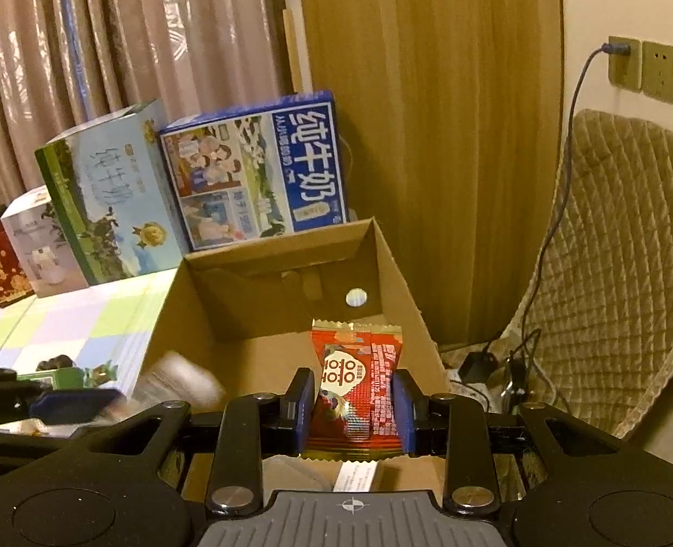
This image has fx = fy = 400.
distance from camera to the red snack packet in cm?
=> Approximately 13.9 cm
